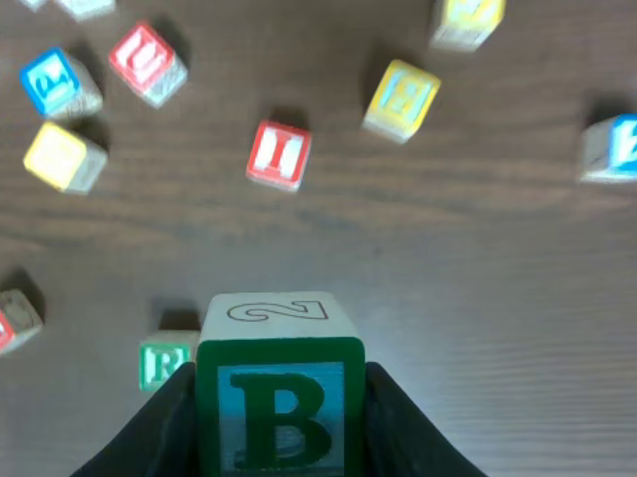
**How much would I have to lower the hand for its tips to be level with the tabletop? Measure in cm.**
19 centimetres.

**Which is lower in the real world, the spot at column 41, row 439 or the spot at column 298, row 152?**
The spot at column 41, row 439.

